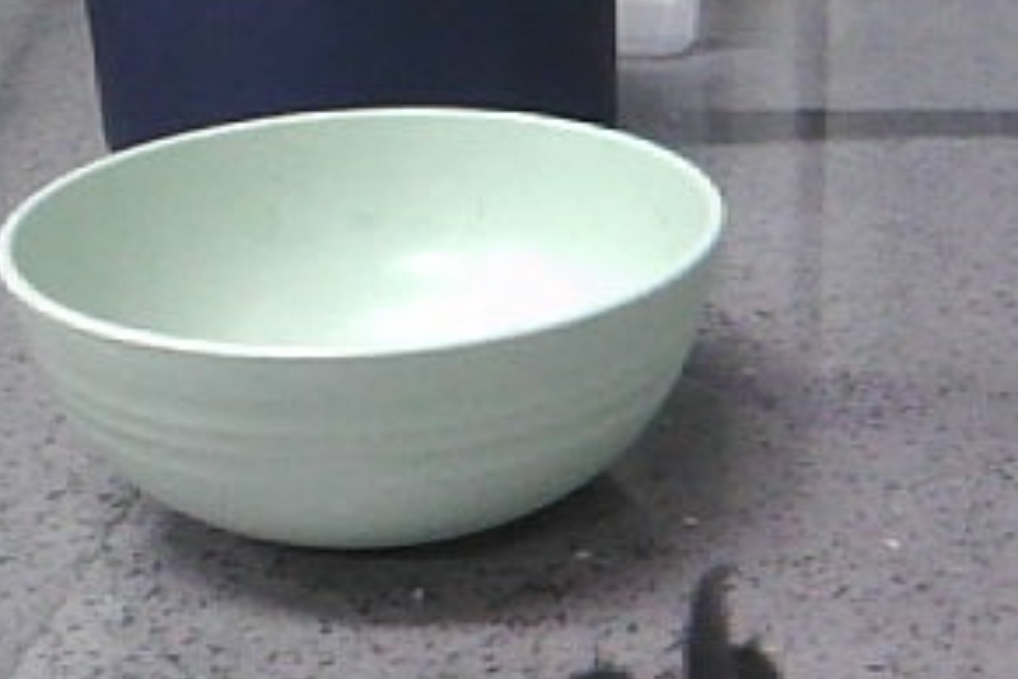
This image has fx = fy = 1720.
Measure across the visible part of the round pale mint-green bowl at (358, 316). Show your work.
True size ≈ 11.5 cm
Opposite edges: (26, 329), (697, 329)
Size in the image = 697 - 26 = 671 px
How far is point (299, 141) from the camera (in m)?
0.383
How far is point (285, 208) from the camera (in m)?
0.383
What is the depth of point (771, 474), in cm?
35.0
